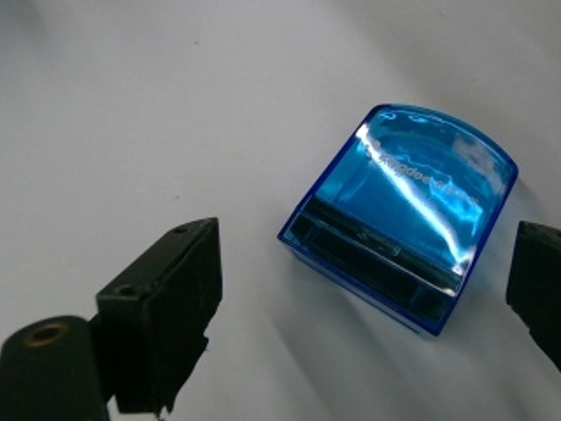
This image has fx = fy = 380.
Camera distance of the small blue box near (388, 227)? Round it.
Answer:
0.11 m
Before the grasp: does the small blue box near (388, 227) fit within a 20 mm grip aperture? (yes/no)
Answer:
no
